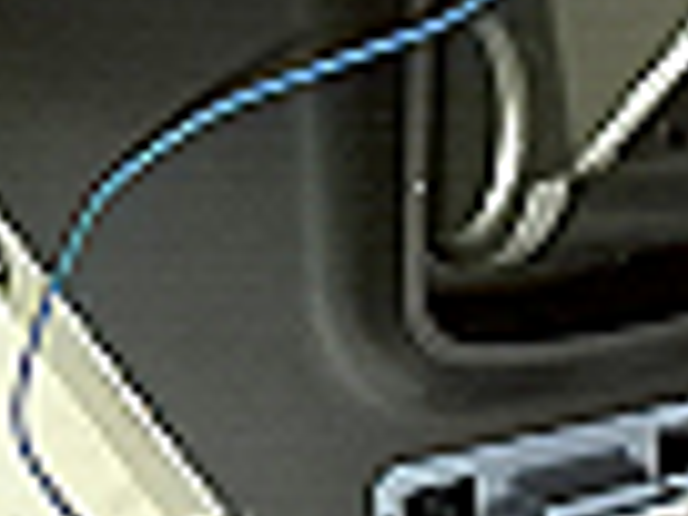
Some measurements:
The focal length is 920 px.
The spot at pixel 581,369 vs the spot at pixel 672,55: how much deeper into the scene is the first? Reply in plain English.

Compared with the spot at pixel 672,55, the spot at pixel 581,369 is farther from the lens by 182 mm.

Given 200 mm, is the spot at pixel 197,146 nearer the camera than that? (yes/no)

no

Check if the spot at pixel 470,156 is closer to camera than the spot at pixel 399,450. (yes/no)

yes

What's the depth to the spot at pixel 561,197? Reply in plain English.

Along the camera's viewing axis, the spot at pixel 561,197 is 352 mm out.

depth from camera for the spot at pixel 278,25
Reply in plain English.

From where the picture was taken, the spot at pixel 278,25 is about 384 mm away.

